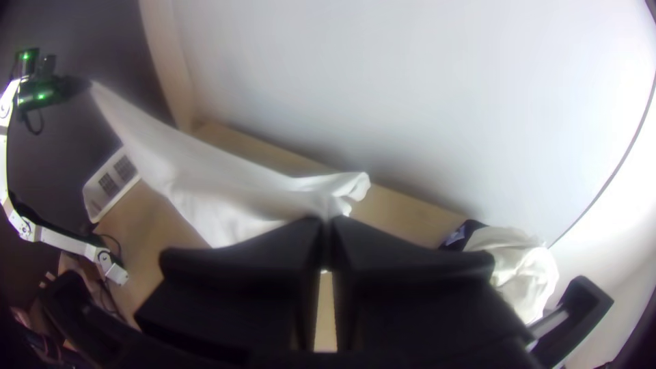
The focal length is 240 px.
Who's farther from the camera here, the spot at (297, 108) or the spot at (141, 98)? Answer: spot at (141, 98)
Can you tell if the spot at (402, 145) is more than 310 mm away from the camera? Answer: Yes
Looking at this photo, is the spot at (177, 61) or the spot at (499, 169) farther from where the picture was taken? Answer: spot at (177, 61)
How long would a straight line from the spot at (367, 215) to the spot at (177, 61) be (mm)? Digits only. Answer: 1284
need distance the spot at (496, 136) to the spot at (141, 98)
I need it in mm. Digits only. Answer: 2023
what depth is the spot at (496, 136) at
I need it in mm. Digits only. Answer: 501
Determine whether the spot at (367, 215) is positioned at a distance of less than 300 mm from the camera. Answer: No
